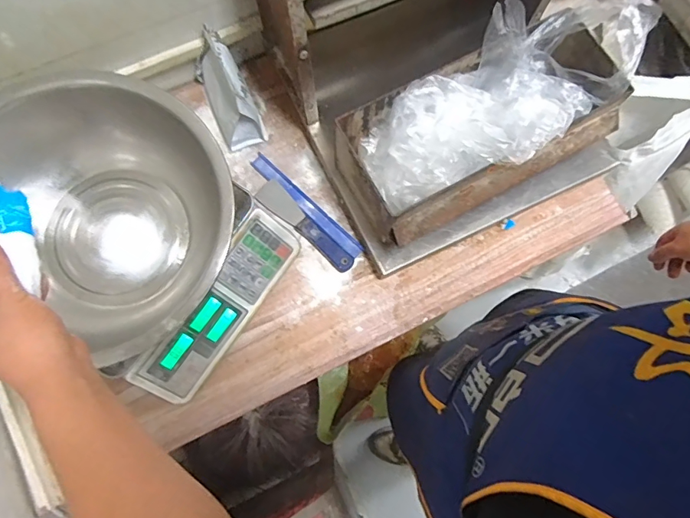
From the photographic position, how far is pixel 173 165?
673 mm

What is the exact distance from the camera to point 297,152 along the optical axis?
0.836m

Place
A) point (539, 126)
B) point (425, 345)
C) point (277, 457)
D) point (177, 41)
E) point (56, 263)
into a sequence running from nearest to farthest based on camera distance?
point (539, 126) → point (56, 263) → point (177, 41) → point (277, 457) → point (425, 345)

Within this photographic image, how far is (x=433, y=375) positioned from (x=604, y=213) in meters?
0.512

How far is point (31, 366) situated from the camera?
1.095 feet

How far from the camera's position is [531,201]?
0.778 metres

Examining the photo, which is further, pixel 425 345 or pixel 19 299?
pixel 425 345

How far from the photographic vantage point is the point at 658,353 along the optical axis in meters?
0.270

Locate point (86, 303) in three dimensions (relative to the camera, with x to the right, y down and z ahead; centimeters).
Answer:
(-37.5, 6.6, 65.1)

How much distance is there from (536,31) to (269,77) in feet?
1.611

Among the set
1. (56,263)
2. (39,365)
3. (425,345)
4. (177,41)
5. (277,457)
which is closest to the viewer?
(39,365)

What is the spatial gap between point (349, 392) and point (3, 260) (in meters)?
0.967

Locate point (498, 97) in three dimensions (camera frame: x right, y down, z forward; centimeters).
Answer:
(24.2, -25.3, 69.2)

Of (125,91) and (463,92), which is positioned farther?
(463,92)

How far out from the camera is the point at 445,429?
472 millimetres

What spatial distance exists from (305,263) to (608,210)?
57.4 centimetres

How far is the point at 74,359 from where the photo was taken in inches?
14.03

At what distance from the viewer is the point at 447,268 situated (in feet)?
2.556

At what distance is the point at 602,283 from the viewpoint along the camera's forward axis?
1607 mm

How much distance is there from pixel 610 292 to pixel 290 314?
53.52 inches

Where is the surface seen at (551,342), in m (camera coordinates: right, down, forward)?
(0.175, 0.071, 0.370)

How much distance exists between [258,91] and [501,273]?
580 millimetres

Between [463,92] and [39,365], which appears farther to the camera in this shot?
[463,92]
